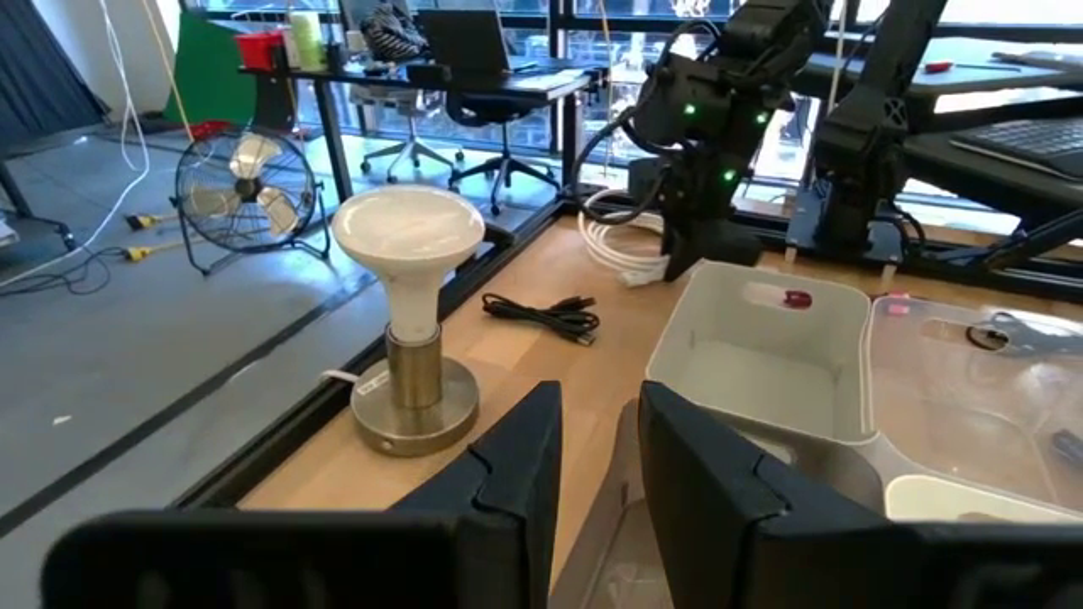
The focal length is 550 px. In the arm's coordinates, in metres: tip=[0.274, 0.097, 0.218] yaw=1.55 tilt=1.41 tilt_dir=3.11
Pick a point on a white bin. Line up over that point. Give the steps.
White bin: pixel (762, 357)
Going straight down, the gripper lands: below the picture
Offset right in the picture ≈ 0.186 m
Offset up in the picture ≈ 0.317 m
Picture right, in the arm's axes = (cos(yaw), sin(yaw)) = (cos(1.55), sin(1.55)) = (0.021, 1.000)
Picture up, in the arm's axes = (-sin(yaw), cos(yaw)) = (-1.000, 0.021)
Move = offset right × picture right + offset up × picture up = 0.186 × (0.021, 1.000) + 0.317 × (-1.000, 0.021) = (-0.313, 0.193) m
New position = tip + move = (0.274, 0.097) + (-0.313, 0.193) = (-0.039, 0.290) m
Length of the move = √((-0.313)² + 0.193²) = 0.368 m
Lined up to begin with (within 0.02 m)? 0.368 ≥ 0.02, so no
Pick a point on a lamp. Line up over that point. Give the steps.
Lamp: pixel (408, 229)
Going straight down, the gripper lands: below the picture
Offset right in the picture ≈ -0.094 m
Offset up in the picture ≈ 0.233 m
Picture right, in the arm's axes = (cos(yaw), sin(yaw)) = (cos(1.55), sin(1.55)) = (0.021, 1.000)
Picture up, in the arm's axes = (-sin(yaw), cos(yaw)) = (-1.000, 0.021)
Move = offset right × picture right + offset up × picture up = -0.094 × (0.021, 1.000) + 0.233 × (-1.000, 0.021) = (-0.235, -0.089) m
New position = tip + move = (0.274, 0.097) + (-0.235, -0.089) = (0.039, 0.008) m
Length of the move = √((-0.235)² + (-0.089)²) = 0.251 m
Lined up to begin with (within 0.02 m)? 0.251 ≥ 0.02, so no
